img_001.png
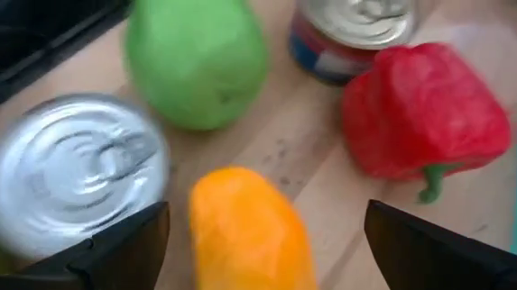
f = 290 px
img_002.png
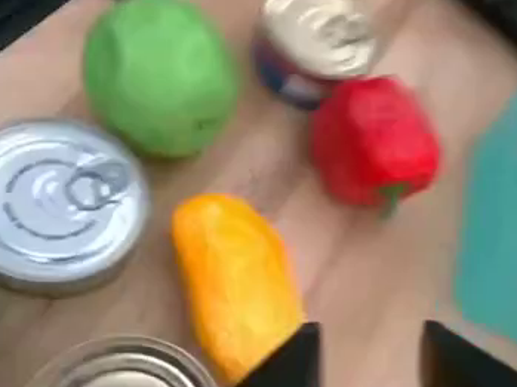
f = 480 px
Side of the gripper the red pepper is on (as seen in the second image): right
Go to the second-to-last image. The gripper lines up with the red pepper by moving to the right.
